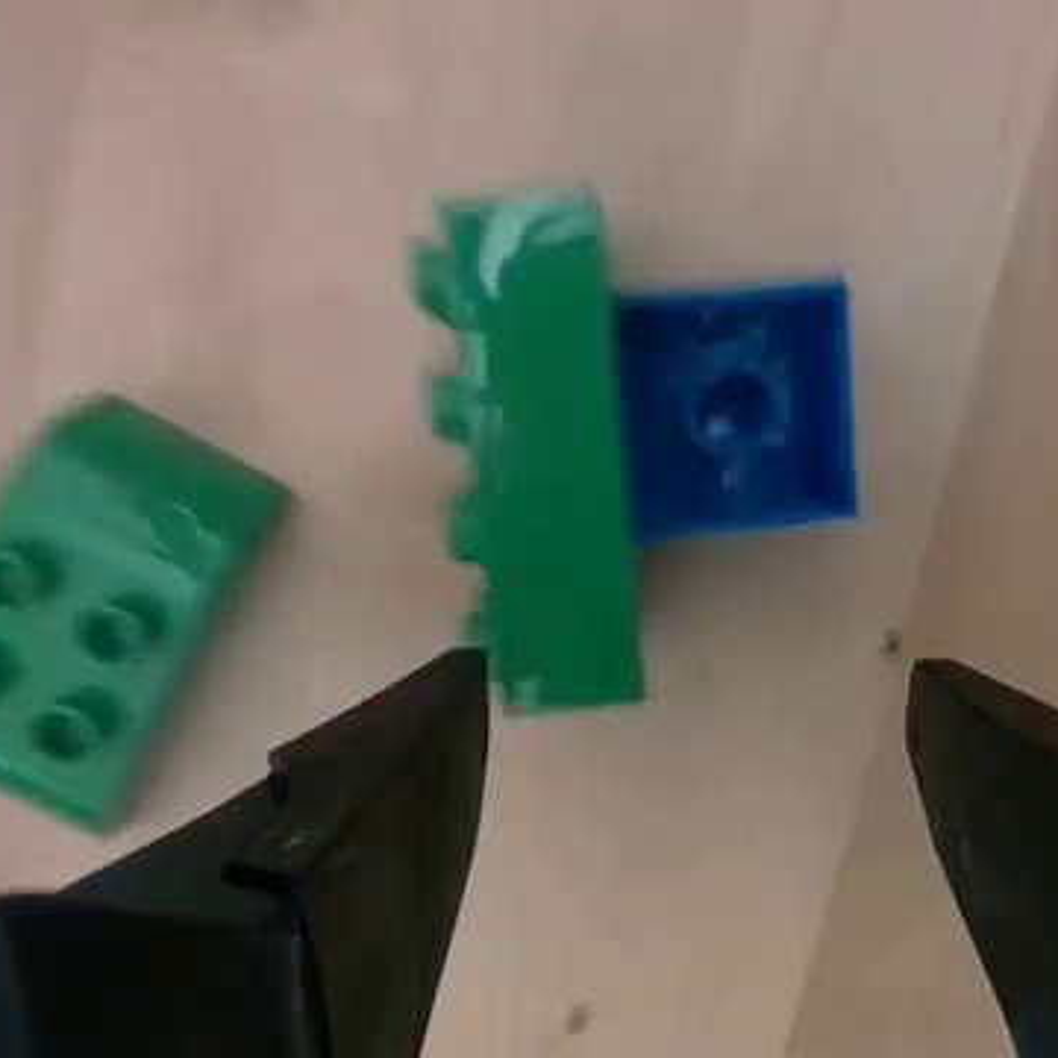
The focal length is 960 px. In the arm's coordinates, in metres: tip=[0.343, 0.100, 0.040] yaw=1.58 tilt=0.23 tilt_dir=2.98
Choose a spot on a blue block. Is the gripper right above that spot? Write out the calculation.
Blue block: at (733, 354)
Spot straight below the gripper: (682, 628)
Offset right in the image ≈ 0.004 m
Offset up in the image ≈ 0.041 m
Image right, in the arm's axes = (cos(yaw), sin(yaw)) = (cos(1.58), sin(1.58)) = (-0.009, 1.000)
Image up, in the arm's axes = (-sin(yaw), cos(yaw)) = (-1.000, -0.009)
Move = offset right × image right + offset up × image up = 0.004 × (-0.009, 1.000) + 0.041 × (-1.000, -0.009) = (-0.041, 0.004) m
New position = tip + move = (0.343, 0.100) + (-0.041, 0.004) = (0.302, 0.104) m
Distance to move = √((-0.041)² + 0.004²) = 0.041 m
Lined up (within 0.02 m)? 0.041 ≥ 0.02, so no
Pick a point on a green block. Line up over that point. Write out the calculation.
Green block: at (133, 515)
Spot straight below the gripper: (682, 628)
Offset right in the image ≈ -0.076 m
Offset up in the image ≈ 0.021 m
Image right, in the arm's axes = (cos(yaw), sin(yaw)) = (cos(1.58), sin(1.58)) = (-0.009, 1.000)
Image up, in the arm's axes = (-sin(yaw), cos(yaw)) = (-1.000, -0.009)
Move = offset right × image right + offset up × image up = -0.076 × (-0.009, 1.000) + 0.021 × (-1.000, -0.009) = (-0.020, -0.076) m
New position = tip + move = (0.343, 0.100) + (-0.020, -0.076) = (0.323, 0.024) m
Distance to move = √((-0.020)² + (-0.076)²) = 0.079 m
Lined up before the move (within 0.02 m)? 0.079 ≥ 0.02, so no
